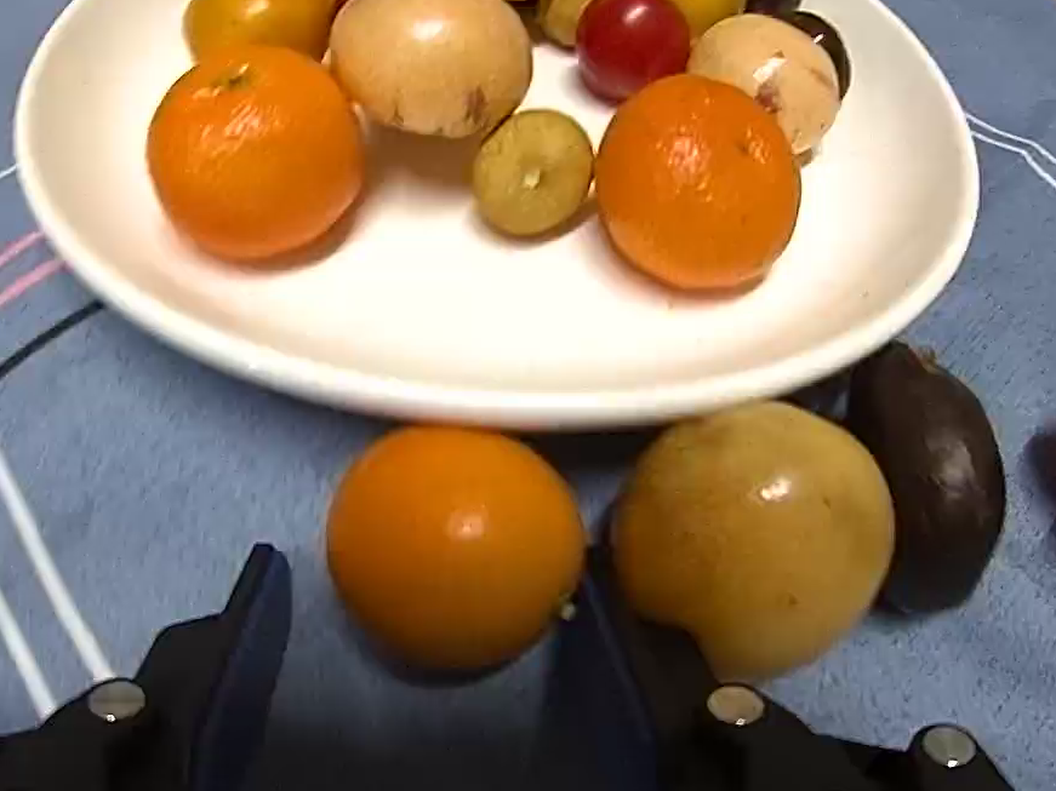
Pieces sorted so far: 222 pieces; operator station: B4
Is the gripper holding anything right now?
The jaws are open around an orange fruit, but they don't appear to have closed on it.
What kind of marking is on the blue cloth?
Thin lines in white, pink and black
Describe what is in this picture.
A shallow dish with assorted round produce sits on a cloth-covered surface. A few more pieces lie on the cloth in front of it, and dark gripper jaws reach in from the bottom edge.
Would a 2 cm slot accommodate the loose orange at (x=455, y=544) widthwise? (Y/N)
N
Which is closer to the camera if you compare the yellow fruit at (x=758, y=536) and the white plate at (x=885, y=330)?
The yellow fruit
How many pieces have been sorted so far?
222 pieces
